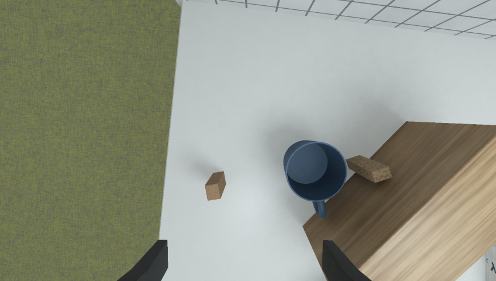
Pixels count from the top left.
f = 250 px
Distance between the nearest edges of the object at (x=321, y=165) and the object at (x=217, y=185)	3.4 inches
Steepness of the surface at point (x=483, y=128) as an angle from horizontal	90 deg
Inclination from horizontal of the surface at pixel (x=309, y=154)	0 deg
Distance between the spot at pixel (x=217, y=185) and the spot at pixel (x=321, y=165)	6.3 inches
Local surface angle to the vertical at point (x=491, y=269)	0 deg
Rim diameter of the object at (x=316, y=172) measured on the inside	2.8 inches
